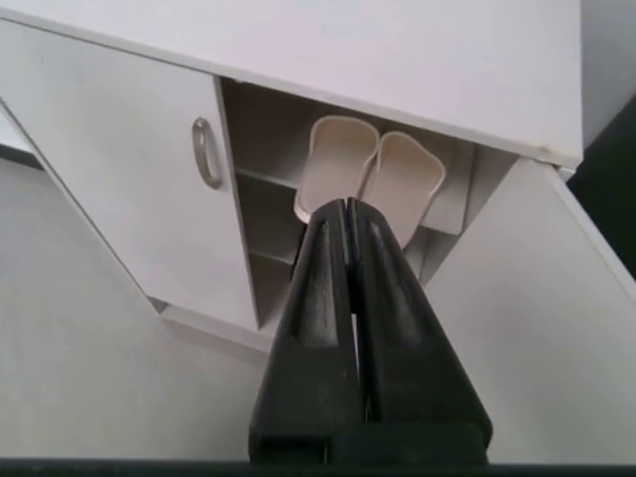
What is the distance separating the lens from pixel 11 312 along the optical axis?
3.036 ft

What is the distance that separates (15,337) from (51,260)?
0.583ft

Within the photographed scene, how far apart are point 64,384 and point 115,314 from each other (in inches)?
6.42

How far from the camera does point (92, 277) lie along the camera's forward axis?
37.65 inches

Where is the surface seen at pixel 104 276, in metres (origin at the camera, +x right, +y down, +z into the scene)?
(-0.477, 0.084, 0.957)

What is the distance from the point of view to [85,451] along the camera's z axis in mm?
814

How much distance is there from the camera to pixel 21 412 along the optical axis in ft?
2.729

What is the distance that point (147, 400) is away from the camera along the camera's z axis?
84.2cm

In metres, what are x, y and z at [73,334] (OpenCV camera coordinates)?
(-0.516, 0.203, 0.903)

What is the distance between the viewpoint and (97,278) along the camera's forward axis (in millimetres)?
955

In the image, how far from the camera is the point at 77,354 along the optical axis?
0.884m

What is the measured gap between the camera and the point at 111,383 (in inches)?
33.71

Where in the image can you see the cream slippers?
(367, 167)
